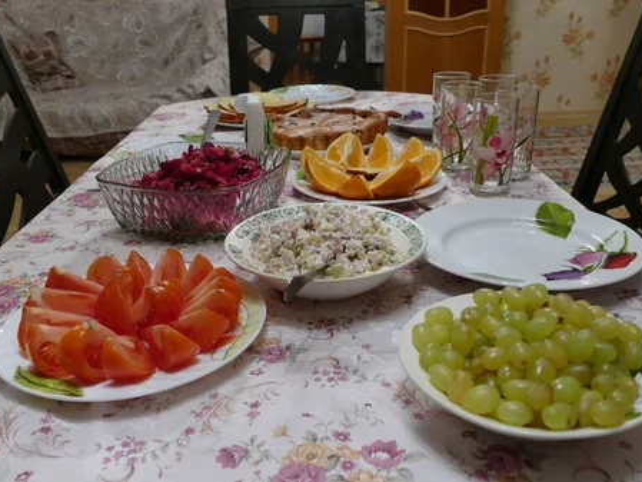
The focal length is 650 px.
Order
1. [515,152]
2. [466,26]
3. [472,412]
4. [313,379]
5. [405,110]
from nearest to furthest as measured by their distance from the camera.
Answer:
[472,412]
[313,379]
[515,152]
[405,110]
[466,26]

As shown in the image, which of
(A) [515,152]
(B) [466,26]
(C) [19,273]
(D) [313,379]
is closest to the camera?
(D) [313,379]

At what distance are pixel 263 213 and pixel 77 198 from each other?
1.42 feet

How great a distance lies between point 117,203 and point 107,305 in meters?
0.34

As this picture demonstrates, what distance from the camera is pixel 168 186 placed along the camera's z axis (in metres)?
0.90

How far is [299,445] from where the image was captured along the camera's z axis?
1.71 feet

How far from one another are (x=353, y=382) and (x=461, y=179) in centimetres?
66

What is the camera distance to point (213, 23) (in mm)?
3981

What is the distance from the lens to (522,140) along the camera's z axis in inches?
44.7

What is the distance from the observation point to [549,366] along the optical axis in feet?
1.59

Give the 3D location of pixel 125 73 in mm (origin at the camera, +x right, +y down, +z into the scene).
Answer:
(-1248, -1066, 4111)

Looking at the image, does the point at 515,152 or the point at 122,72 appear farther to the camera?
the point at 122,72

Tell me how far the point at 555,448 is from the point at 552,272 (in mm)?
312

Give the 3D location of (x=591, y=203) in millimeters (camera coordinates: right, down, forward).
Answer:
(590, -81, 1407)

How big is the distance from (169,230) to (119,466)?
0.47 metres

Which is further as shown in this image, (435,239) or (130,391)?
(435,239)

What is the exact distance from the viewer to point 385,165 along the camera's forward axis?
116 centimetres

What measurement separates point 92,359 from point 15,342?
0.11 meters

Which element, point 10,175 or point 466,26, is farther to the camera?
point 466,26

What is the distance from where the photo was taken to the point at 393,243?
2.63ft

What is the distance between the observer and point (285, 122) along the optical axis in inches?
55.2

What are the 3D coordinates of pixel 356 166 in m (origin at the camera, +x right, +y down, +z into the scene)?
(0.06, -0.13, 1.16)

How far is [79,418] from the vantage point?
1.82 ft
